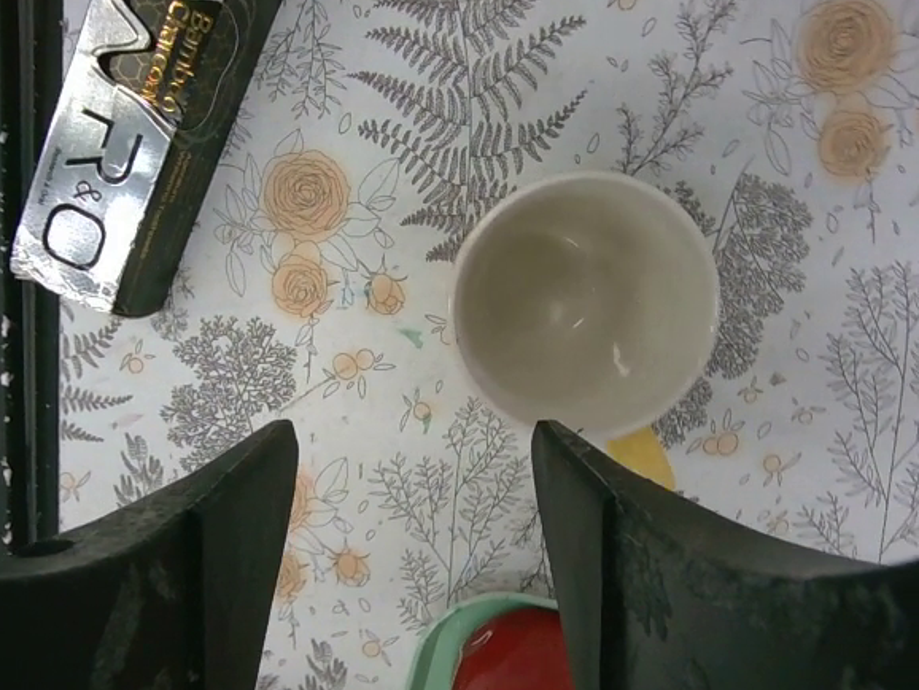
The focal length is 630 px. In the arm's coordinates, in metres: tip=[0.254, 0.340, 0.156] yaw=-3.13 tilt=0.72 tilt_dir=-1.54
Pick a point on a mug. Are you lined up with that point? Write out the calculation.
Mug: at (585, 299)
Going straight down, the gripper lands at: (417, 351)
Gap right in the image ≈ 0.074 m
Gap up in the image ≈ 0.024 m
Image right, in the arm's axes = (cos(yaw), sin(yaw)) = (cos(-3.13), sin(-3.13)) = (-1.000, -0.012)
Image up, in the arm's axes = (-sin(yaw), cos(yaw)) = (0.012, -1.000)
Move = gap right * image right + gap up * image up = 0.074 * (-1.000, -0.012) + 0.024 * (0.012, -1.000) = (-0.074, -0.025) m
Goal = tip + move = (0.254, 0.340) + (-0.074, -0.025) = (0.180, 0.315) m
Distance to move = sqrt((-0.074)^2 + (-0.025)^2) = 0.078 m
Lined up (within 0.02 m)? 0.078 >= 0.02, so no
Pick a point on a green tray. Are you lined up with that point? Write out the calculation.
Green tray: at (430, 686)
Going straight down, the gripper lands at: (417, 351)
Gap right in the image ≈ 0.005 m
Gap up in the image ≈ -0.177 m
Image right, in the arm's axes = (cos(yaw), sin(yaw)) = (cos(-3.13), sin(-3.13)) = (-1.000, -0.012)
Image up, in the arm's axes = (-sin(yaw), cos(yaw)) = (0.012, -1.000)
Move = gap right * image right + gap up * image up = 0.005 * (-1.000, -0.012) + (-0.177) * (0.012, -1.000) = (-0.007, 0.177) m
Goal = tip + move = (0.254, 0.340) + (-0.007, 0.177) = (0.247, 0.517) m
Distance to move = sqrt((-0.007)^2 + 0.177^2) = 0.177 m
Lined up (within 0.02 m)? 0.177 >= 0.02, so no
